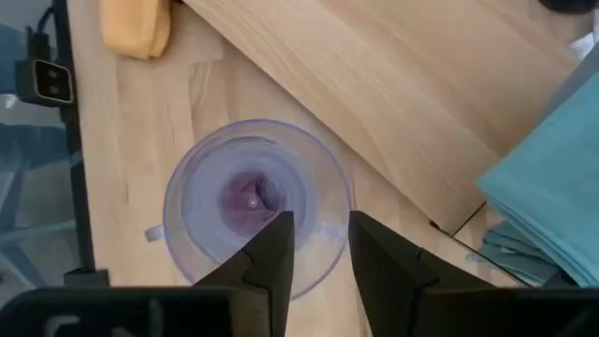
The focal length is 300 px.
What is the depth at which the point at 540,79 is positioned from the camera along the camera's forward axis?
0.286 meters

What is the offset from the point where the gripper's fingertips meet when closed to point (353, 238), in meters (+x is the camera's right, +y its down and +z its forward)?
(0.008, 0.003, -0.011)

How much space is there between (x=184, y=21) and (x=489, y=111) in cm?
34.9

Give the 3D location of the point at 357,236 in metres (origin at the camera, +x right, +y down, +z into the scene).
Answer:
(0.019, 0.020, 0.093)

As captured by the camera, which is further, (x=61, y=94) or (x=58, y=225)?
(x=58, y=225)

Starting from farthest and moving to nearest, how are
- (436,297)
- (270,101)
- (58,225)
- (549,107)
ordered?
(58,225), (270,101), (549,107), (436,297)

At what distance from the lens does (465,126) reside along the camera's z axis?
0.294m

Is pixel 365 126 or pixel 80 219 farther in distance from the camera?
pixel 80 219

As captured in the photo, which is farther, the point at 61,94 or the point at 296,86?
the point at 61,94

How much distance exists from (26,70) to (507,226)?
51.4 centimetres

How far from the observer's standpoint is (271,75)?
309 millimetres

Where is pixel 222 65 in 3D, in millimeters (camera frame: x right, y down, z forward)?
(-88, -123, 357)

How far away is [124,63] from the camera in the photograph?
0.369 meters

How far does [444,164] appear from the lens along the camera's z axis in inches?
11.70

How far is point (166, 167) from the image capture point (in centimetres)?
36.9

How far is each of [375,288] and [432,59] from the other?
11.01 inches

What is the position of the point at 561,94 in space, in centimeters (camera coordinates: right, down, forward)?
(18.0, -5.2, 20.4)

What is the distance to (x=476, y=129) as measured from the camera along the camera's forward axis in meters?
0.293

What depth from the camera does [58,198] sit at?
49.54 inches

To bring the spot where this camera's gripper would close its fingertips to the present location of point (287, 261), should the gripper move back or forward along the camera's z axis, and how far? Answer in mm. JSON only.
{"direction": "back", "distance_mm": 30}

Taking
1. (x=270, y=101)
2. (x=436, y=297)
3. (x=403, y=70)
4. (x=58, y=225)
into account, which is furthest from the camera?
(x=58, y=225)

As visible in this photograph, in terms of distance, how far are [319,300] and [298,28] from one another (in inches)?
11.94

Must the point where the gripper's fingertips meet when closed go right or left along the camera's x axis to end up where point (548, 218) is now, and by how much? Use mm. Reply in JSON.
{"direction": "right", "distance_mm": 131}

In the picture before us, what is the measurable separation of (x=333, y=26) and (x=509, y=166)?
203 millimetres

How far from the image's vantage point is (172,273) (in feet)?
1.229

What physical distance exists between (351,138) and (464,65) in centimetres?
12.9

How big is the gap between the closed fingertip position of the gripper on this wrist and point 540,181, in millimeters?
156
